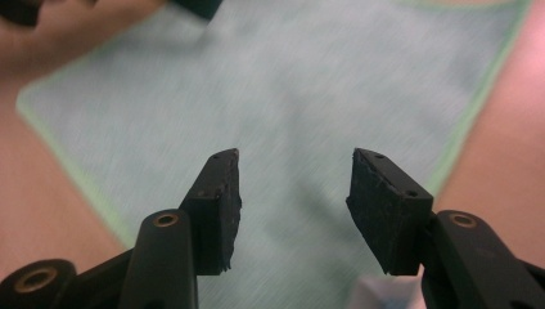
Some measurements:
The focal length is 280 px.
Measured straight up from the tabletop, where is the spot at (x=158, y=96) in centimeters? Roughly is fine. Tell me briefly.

Relative to the tabletop, the height of the spot at (x=158, y=96) is 0 centimetres.

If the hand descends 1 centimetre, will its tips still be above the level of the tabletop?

Yes

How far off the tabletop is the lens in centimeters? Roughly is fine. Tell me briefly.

The camera is 12 centimetres above the tabletop.

